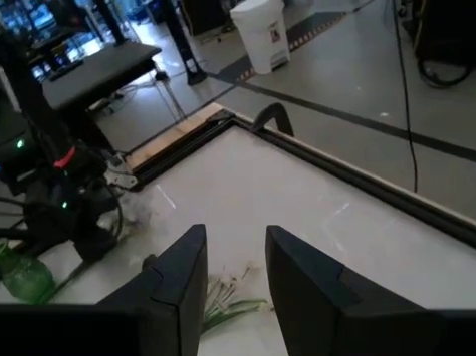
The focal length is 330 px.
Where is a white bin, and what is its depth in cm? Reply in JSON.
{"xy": [261, 44], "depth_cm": 293.4}
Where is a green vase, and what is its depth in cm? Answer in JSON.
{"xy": [27, 277], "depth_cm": 57.7}
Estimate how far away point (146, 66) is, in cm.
119.0
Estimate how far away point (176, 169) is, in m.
0.784
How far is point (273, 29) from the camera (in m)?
2.877
